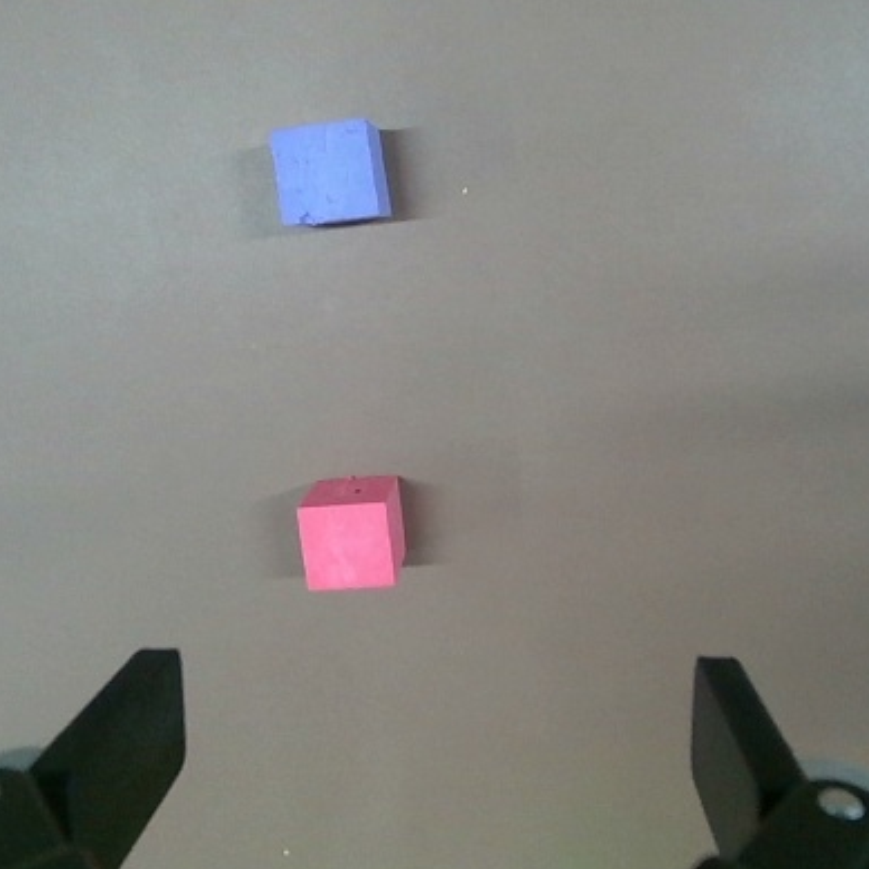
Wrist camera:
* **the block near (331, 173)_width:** 0.066 metres
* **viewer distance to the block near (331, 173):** 0.532 metres
